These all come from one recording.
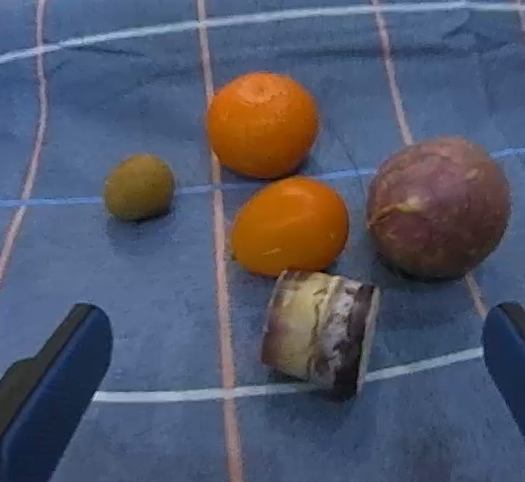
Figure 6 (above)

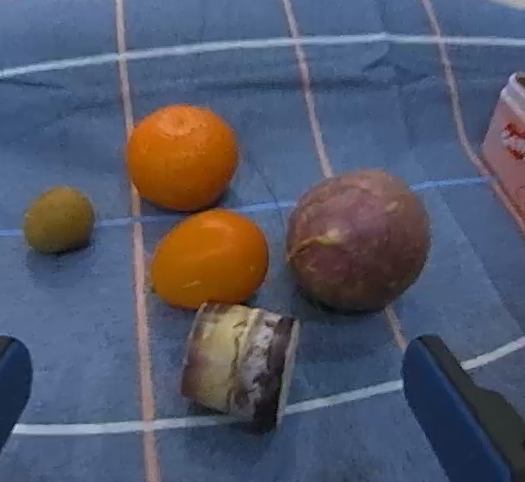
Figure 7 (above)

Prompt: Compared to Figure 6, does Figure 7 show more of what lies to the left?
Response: no

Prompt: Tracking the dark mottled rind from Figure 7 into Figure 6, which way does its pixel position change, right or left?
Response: right

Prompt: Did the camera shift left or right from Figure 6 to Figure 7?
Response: right

